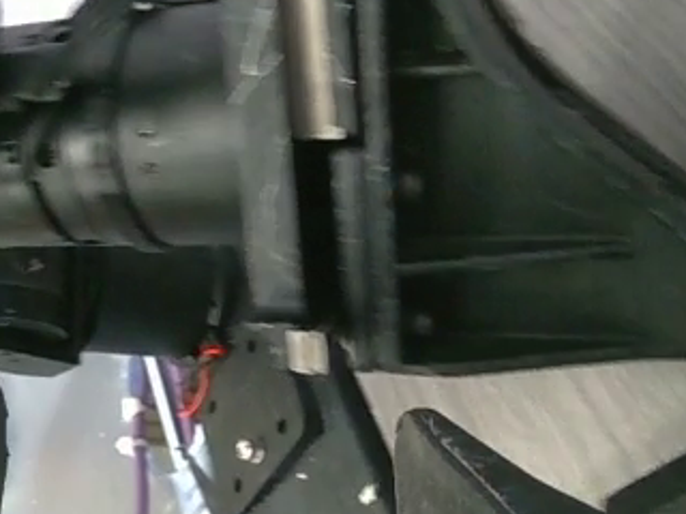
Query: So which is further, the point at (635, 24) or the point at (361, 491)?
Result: The point at (361, 491), it's more distant.
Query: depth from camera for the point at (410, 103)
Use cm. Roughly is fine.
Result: Approximately 18 centimetres.
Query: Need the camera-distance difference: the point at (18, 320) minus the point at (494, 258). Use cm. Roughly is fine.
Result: By about 13 centimetres.
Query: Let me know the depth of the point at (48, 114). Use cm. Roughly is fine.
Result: 20 centimetres from the camera.
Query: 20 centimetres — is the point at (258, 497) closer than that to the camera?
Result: No.
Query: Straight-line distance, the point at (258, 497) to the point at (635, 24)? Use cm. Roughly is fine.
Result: About 22 centimetres apart.
